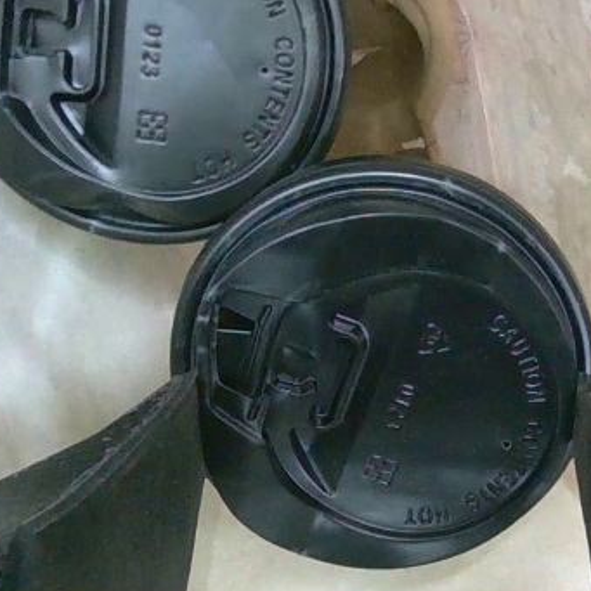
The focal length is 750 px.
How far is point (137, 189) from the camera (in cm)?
14.3
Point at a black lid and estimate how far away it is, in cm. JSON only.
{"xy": [387, 364], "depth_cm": 14.2}
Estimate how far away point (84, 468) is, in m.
0.095
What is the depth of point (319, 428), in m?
0.143
